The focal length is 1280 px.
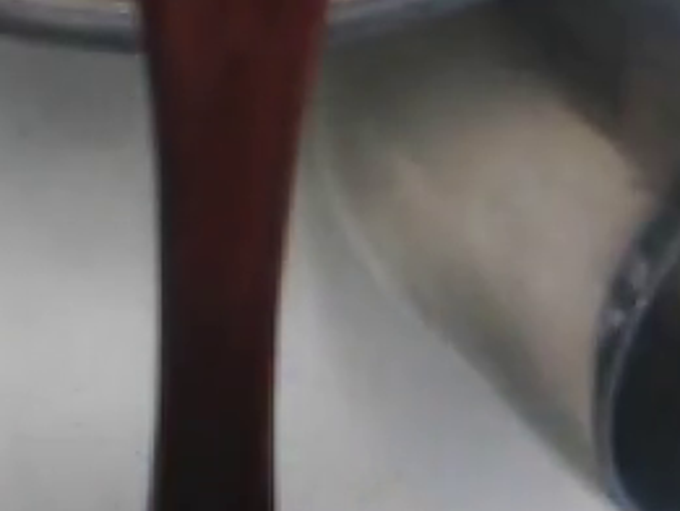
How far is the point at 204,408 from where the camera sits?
0.096 meters

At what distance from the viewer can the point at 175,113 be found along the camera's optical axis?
8.7 centimetres

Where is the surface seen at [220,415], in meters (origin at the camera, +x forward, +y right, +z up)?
(0.097, -0.009, -0.012)

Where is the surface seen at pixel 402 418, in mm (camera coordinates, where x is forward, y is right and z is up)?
(230, 11, -29)

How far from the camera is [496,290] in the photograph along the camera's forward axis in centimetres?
13.2

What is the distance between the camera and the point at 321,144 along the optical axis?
0.563ft

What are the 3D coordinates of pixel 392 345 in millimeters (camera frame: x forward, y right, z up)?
(218, 9, -15)

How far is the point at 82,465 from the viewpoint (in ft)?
0.667

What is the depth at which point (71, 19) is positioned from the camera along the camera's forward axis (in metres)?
0.089

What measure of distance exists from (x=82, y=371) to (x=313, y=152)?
49 mm

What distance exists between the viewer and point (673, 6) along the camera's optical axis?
126 millimetres

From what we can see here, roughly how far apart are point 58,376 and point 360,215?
0.059 metres

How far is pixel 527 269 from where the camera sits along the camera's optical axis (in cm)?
12.8

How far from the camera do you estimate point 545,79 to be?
0.133 metres
